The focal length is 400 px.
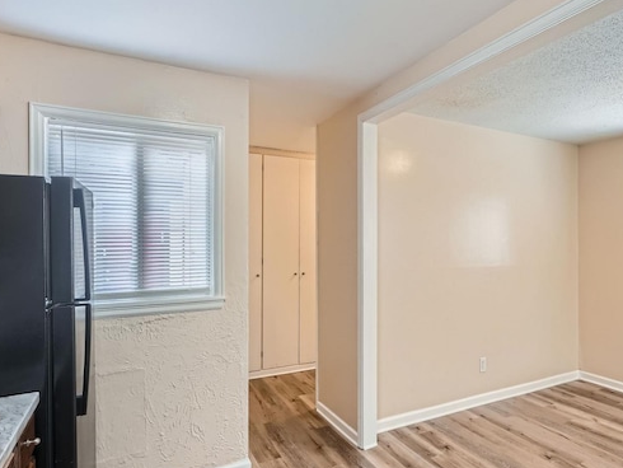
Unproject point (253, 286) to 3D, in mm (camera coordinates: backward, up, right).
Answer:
(-4519, -590, -627)

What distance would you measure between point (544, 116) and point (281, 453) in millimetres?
3319

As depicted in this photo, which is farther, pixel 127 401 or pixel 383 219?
pixel 383 219

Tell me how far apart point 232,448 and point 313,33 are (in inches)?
96.7

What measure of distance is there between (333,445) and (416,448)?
0.60 metres

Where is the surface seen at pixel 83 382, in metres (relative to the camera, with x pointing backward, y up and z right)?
(-1.81, -0.64, -0.97)

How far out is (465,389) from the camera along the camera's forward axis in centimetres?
344

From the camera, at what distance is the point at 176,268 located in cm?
247

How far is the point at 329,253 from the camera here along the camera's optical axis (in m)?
3.43

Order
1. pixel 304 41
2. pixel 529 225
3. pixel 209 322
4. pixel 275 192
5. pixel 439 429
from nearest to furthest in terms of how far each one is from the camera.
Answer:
pixel 304 41
pixel 209 322
pixel 439 429
pixel 529 225
pixel 275 192

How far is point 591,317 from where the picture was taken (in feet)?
13.0

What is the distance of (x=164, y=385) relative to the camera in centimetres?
240

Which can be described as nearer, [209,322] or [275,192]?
[209,322]

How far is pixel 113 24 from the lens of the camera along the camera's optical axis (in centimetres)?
199

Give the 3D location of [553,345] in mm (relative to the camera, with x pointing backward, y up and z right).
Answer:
(-3911, -1154, 2514)

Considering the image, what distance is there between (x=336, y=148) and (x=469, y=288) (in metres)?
1.71

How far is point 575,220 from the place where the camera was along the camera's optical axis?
13.4 feet

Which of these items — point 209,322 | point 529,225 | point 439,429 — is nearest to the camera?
point 209,322

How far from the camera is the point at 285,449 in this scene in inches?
114

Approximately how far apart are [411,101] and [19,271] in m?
2.09

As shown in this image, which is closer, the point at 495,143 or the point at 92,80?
the point at 92,80

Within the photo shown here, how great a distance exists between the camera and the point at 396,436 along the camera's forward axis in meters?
3.00

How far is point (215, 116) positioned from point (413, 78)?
1223 mm
